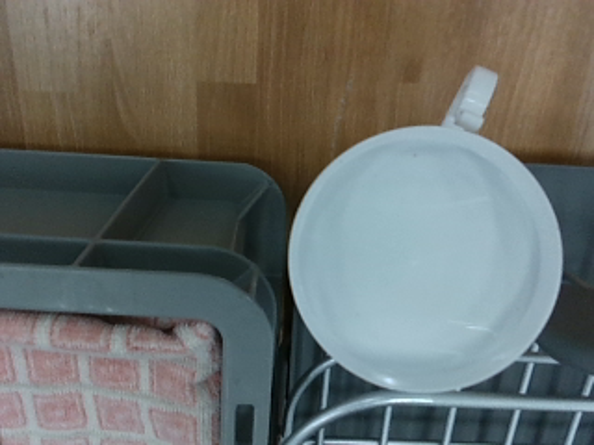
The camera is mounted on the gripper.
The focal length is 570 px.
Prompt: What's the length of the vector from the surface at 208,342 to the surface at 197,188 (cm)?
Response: I'd say 10.5 centimetres.

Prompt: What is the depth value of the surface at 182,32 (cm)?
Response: 24.7 centimetres.

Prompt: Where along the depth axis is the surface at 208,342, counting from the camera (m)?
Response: Estimated at 0.174 metres.

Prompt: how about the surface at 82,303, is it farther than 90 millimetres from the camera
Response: yes

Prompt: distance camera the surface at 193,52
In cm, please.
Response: Somewhere near 25.1 centimetres.

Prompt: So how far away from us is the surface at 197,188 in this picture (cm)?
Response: 26.3 centimetres from the camera.

